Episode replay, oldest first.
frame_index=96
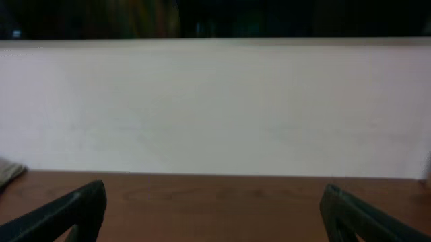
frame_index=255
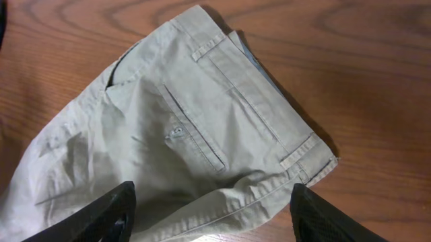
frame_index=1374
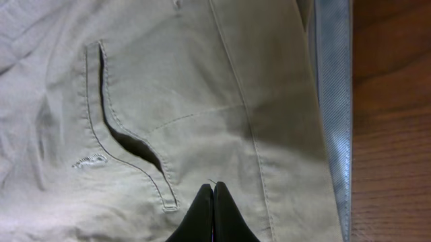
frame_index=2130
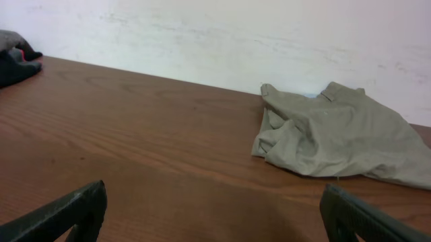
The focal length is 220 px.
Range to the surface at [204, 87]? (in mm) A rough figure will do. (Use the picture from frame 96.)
553
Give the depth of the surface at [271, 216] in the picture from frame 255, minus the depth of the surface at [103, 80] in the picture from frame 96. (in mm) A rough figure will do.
-326
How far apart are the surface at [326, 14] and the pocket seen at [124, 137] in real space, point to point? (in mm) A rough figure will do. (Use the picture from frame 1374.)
143
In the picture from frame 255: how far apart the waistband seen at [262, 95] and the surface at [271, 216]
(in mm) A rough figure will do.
135
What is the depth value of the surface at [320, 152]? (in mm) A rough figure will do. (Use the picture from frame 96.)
594
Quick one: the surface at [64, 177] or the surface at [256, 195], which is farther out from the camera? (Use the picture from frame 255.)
surface at [64, 177]
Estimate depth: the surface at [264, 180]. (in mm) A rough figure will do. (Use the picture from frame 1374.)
129
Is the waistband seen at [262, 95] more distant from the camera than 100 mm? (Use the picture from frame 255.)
yes
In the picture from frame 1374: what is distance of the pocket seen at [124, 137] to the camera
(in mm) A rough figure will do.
156
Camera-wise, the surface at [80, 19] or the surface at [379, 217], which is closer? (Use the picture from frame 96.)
surface at [379, 217]
